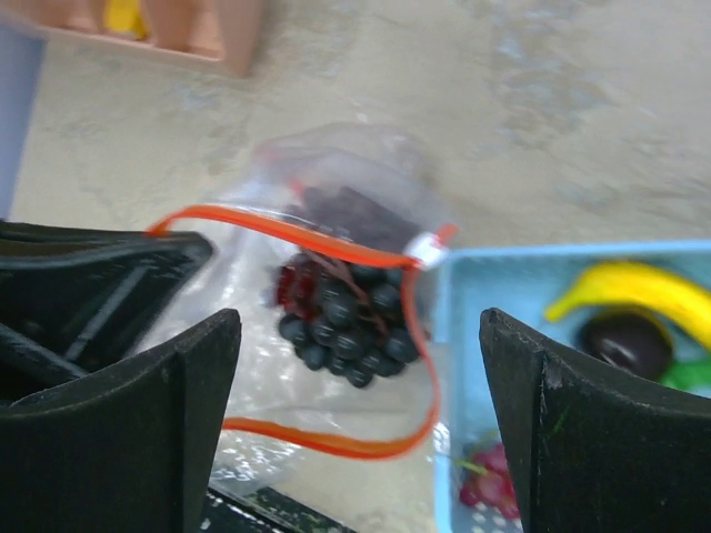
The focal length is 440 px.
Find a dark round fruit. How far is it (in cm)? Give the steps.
Pixel: (401, 349)
Opposite edges: (398, 359), (408, 333)
Span in the image = √((408 - 398)² + (359 - 333)²) = 28 px
True span ≈ 1.7 cm
Distance from the camera = focal length × true span / span in the image = 440 × 1.7 / 28 = 26.7 cm
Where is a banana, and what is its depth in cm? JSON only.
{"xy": [611, 282], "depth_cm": 31.6}
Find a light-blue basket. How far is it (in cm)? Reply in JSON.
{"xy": [514, 280], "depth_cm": 36.3}
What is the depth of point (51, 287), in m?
0.163
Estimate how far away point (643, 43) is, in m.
0.337
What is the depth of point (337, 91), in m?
0.412
